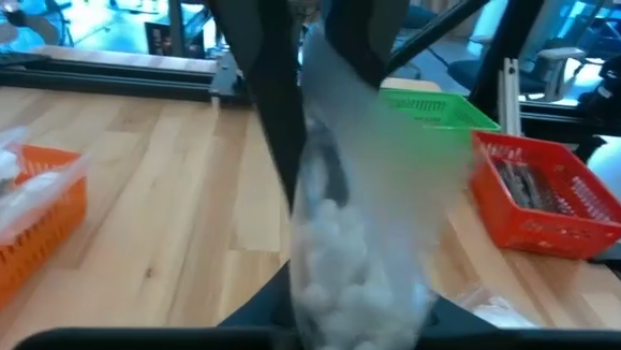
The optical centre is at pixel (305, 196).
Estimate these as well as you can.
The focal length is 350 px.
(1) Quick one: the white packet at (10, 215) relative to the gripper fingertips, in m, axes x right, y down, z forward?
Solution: (-0.209, -0.006, 0.122)
